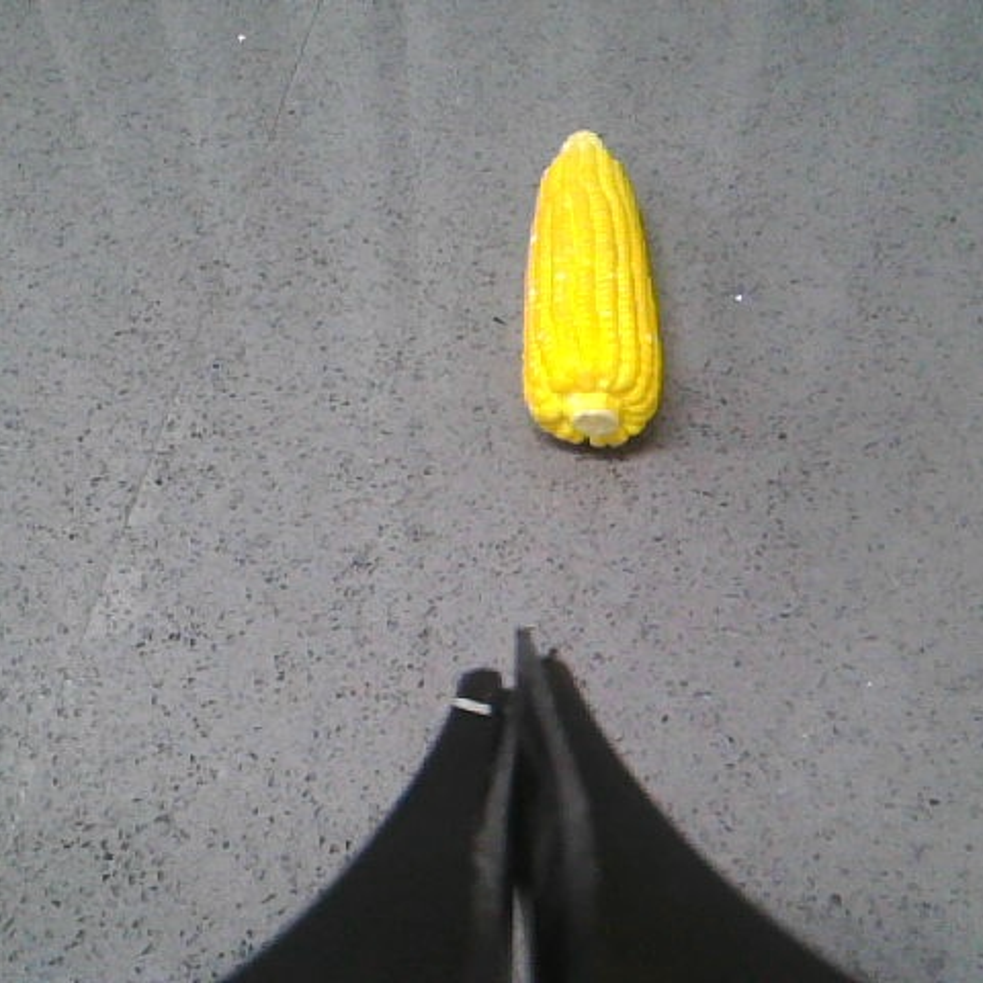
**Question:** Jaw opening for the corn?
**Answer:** 48 millimetres.

